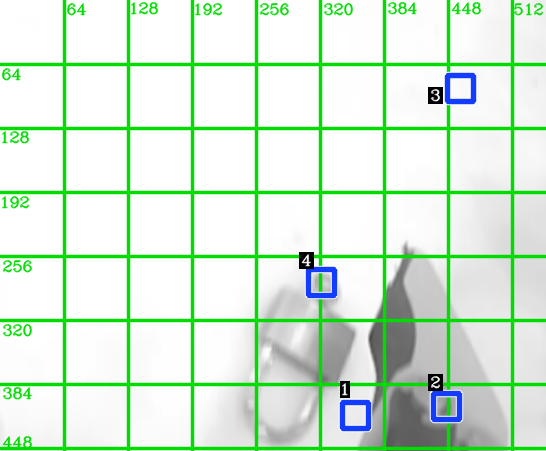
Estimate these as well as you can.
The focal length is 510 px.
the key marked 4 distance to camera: 302 millimeters
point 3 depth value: 442 millimeters
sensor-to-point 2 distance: 89 millimeters
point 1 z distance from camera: 281 millimeters
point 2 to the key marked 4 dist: 213 millimeters
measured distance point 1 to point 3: 284 millimeters
